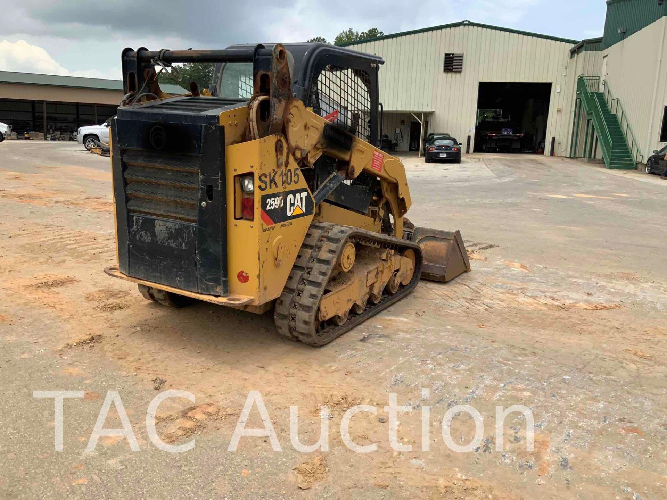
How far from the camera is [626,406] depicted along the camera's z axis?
389cm

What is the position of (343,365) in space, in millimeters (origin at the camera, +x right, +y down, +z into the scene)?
(79, 921, 4395)

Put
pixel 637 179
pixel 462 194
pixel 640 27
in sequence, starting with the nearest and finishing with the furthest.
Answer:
1. pixel 462 194
2. pixel 637 179
3. pixel 640 27

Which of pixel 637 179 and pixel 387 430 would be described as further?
pixel 637 179

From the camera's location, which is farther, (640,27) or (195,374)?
(640,27)

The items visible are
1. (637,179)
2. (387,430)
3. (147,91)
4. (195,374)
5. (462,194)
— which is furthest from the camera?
(637,179)

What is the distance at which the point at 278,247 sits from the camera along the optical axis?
173 inches

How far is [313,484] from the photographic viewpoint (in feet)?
9.72

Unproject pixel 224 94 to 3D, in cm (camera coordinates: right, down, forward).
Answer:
(-109, -156, 554)

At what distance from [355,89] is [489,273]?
133 inches

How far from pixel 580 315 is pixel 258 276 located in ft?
12.3

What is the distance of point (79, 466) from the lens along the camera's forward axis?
3.05m

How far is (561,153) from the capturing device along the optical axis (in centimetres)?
3234

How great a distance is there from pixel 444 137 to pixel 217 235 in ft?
82.6

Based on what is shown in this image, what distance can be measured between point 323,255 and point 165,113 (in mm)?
1683

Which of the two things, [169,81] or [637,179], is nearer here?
[169,81]

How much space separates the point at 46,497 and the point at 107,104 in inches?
1770

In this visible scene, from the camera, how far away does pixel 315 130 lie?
4695 millimetres

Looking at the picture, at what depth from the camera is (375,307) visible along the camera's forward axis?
5637 mm

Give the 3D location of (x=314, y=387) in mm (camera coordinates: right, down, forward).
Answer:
(-138, 1002, 4020)

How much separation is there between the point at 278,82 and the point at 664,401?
12.0 ft

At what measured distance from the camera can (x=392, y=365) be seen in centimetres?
440

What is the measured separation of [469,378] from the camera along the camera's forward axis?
13.8 feet
